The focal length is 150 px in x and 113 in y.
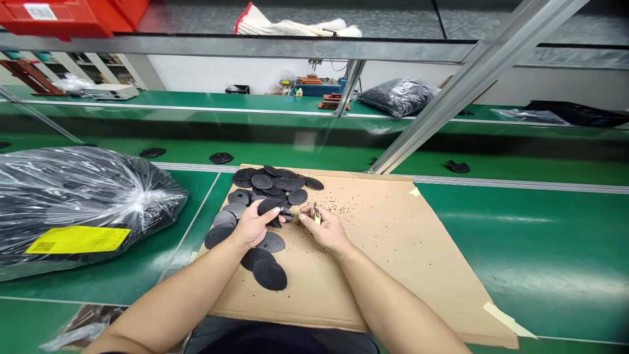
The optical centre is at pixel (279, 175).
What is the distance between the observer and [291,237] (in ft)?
1.154

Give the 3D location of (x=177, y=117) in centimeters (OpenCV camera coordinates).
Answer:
(-57.1, -43.4, 86.3)

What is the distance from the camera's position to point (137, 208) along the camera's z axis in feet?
0.965

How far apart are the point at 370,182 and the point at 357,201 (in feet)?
0.349

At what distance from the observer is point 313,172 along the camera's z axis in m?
0.513

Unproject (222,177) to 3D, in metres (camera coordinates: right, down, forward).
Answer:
(-0.184, 0.005, 0.501)

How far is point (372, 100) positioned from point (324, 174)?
912 mm

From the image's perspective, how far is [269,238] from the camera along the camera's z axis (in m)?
0.352

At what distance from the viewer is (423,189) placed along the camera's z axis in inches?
18.19

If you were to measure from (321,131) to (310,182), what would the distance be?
1.249 metres

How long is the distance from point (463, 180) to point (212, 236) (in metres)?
0.668

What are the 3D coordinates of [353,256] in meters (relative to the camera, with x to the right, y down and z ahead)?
(0.128, 0.184, 0.267)

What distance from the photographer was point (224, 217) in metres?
0.369

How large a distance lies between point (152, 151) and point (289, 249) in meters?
0.660

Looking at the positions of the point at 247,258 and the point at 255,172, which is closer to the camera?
the point at 247,258

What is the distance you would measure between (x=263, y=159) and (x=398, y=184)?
2.621 ft

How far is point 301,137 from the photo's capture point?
61.33 inches

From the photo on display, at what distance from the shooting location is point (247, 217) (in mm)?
297

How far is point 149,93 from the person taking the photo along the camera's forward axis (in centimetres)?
213.5
